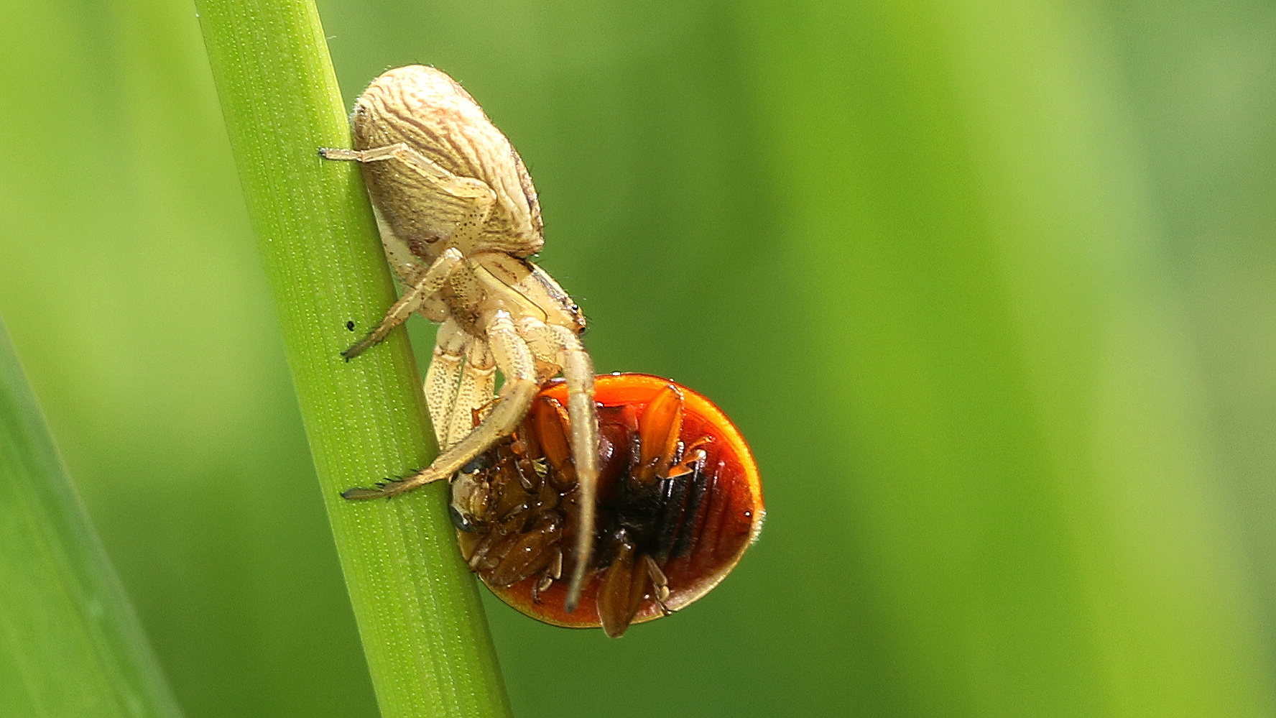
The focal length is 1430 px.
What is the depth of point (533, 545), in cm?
2.7
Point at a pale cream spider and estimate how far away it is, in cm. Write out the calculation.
Pixel: (468, 276)
Endpoints: (404, 69), (572, 602)
Size in pixels = √((572 − 404)² + (602 − 69)²) = 559 px
Real size ≈ 1.1 cm
Depth = focal length × real size ÷ size in pixels = 1430 × 1.1 ÷ 559 = 2.8 cm
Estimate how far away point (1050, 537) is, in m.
0.03
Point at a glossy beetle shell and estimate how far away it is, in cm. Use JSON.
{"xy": [638, 505], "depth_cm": 2.8}
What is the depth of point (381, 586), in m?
0.02
